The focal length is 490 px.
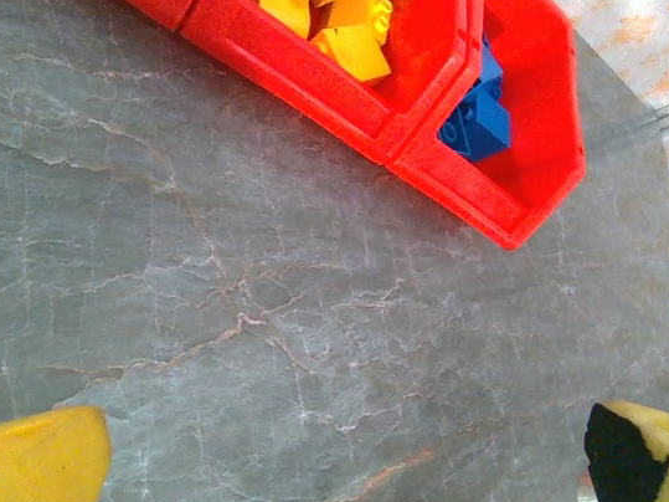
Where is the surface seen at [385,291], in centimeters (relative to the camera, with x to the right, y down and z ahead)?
(2.9, 2.3, 28.0)

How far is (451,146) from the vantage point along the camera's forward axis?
328 millimetres

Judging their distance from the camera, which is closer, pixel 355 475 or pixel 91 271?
pixel 91 271

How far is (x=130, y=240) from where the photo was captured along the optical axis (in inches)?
7.75

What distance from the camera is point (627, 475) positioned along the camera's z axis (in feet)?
0.26

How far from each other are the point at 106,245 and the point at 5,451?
128 mm

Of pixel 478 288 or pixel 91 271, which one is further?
pixel 478 288

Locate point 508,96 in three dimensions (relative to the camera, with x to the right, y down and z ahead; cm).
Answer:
(13.5, -12.0, 37.8)

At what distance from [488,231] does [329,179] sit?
111mm

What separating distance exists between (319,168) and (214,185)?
2.64 inches

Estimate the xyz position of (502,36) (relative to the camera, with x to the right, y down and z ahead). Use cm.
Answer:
(12.9, -16.5, 37.2)

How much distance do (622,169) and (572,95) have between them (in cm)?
32.1

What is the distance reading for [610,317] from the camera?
0.46 m

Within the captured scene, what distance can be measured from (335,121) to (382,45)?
8.9 centimetres

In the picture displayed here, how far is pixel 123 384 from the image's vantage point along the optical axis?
0.18 meters

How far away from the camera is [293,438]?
0.722 feet

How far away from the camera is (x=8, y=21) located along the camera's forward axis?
0.19 m

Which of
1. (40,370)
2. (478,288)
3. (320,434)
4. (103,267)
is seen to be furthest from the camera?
(478,288)

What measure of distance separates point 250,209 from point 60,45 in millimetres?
103

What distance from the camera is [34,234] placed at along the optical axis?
17.5cm

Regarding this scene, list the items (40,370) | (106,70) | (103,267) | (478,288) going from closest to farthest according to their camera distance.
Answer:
(40,370) → (103,267) → (106,70) → (478,288)

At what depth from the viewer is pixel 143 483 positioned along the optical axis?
0.18 m

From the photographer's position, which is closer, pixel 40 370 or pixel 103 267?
pixel 40 370
